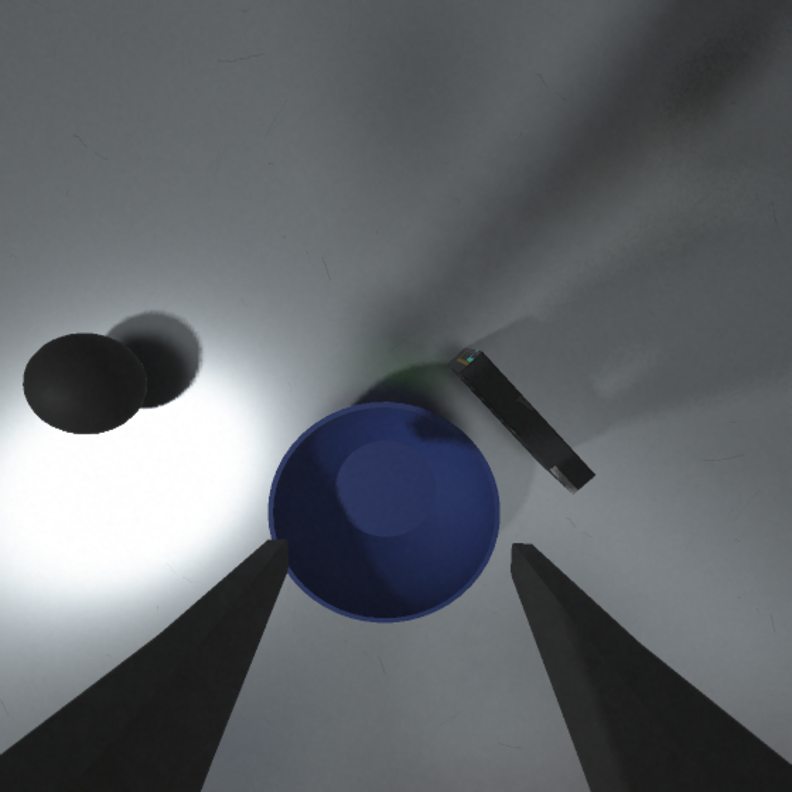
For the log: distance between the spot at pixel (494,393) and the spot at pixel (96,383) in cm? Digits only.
14.2
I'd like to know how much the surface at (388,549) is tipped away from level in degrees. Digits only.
42
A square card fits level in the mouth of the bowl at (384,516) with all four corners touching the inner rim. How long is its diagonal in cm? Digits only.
8.4
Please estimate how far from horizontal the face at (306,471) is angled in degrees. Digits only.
52
